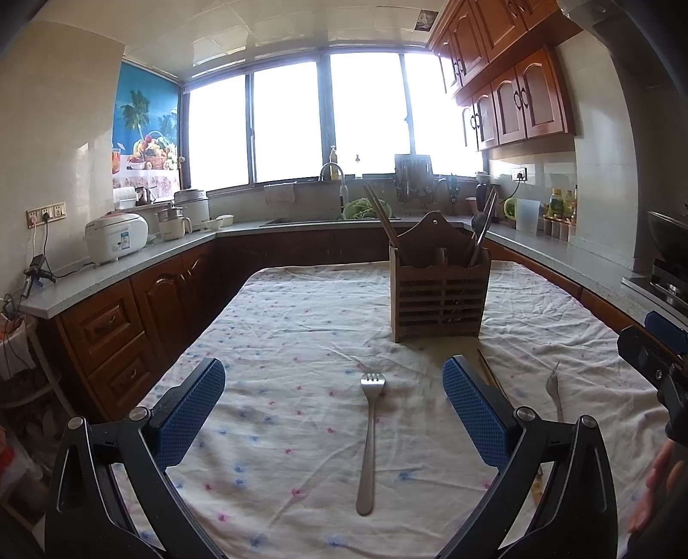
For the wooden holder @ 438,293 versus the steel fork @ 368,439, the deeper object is the wooden holder.
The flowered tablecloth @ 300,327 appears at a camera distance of 44.5 centimeters.
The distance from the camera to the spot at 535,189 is 121.4 centimeters.
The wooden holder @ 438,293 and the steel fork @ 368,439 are 22.5 centimeters apart.
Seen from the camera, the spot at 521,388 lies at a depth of 24.6 centimeters.
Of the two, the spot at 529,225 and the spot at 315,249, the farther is the spot at 315,249.
